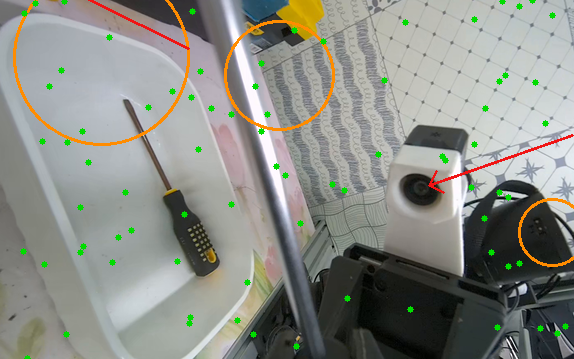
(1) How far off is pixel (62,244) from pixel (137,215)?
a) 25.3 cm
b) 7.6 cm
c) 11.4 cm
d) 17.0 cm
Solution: c
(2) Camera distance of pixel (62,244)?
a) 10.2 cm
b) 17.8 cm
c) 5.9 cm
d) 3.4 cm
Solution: b
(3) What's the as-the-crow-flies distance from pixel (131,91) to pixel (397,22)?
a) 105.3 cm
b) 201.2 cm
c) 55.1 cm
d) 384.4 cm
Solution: c
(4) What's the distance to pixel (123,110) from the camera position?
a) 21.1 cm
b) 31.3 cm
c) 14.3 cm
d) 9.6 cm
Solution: b
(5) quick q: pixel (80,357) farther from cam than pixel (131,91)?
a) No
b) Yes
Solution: a
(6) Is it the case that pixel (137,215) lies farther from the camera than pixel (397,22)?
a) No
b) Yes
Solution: a
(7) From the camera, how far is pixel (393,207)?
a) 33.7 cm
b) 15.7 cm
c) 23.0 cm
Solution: b
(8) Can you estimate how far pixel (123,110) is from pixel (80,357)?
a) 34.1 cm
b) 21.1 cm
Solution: b
